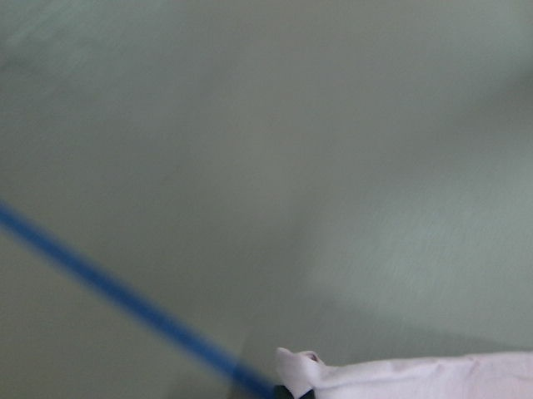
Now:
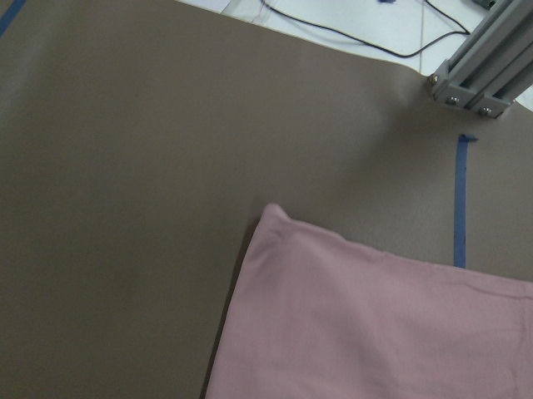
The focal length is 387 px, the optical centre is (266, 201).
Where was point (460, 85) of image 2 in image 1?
out of view
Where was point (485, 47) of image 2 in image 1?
out of view
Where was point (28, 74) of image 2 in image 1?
out of view
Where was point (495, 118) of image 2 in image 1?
out of view
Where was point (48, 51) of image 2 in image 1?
out of view
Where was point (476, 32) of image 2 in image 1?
out of view
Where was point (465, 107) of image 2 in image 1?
out of view
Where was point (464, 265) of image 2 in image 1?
out of view
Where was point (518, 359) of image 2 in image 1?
out of view
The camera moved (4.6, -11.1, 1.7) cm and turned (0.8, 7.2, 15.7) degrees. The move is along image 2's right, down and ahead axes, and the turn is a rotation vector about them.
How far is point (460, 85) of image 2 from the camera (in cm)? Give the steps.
In image 1: out of view, so can't triangulate
Depth by eye ≈ 34.3 cm
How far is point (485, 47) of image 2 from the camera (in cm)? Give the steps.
In image 1: out of view, so can't triangulate
Depth by eye ≈ 30.2 cm
